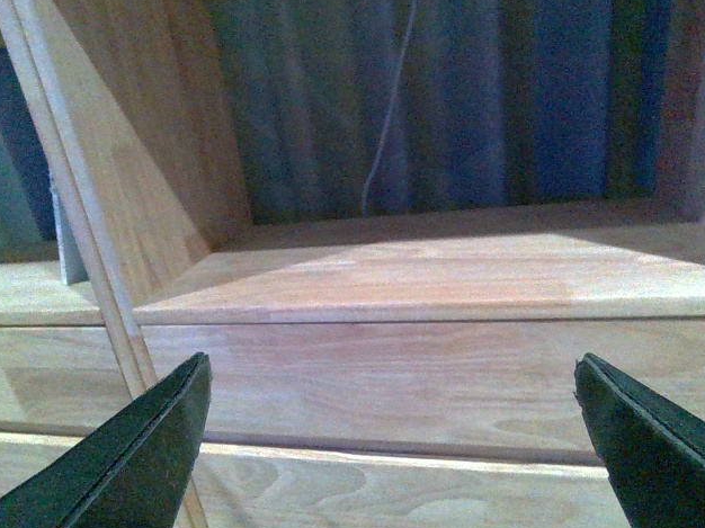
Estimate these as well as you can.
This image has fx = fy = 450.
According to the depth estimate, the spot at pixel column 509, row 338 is 37.6 cm from the camera.
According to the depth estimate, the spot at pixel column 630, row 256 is 42.0 cm from the camera.
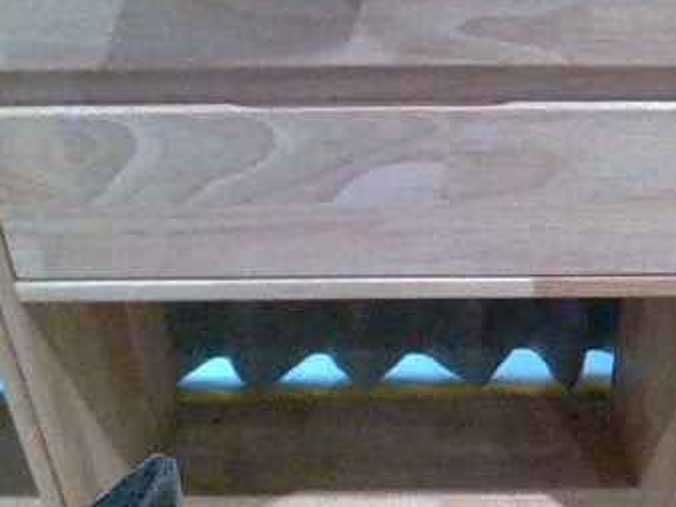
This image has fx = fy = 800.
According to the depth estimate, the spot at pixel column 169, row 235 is 52.5 cm from the camera.
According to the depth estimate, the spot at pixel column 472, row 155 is 47.9 cm from the camera.
